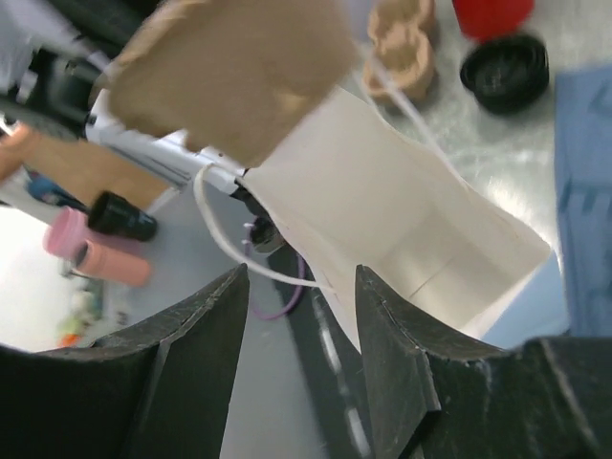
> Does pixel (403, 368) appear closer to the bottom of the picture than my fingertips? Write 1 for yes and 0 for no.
1
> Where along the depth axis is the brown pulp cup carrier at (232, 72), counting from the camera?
11.6 cm
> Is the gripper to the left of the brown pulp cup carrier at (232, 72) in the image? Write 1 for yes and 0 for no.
0
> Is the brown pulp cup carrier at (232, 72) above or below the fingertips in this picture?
above
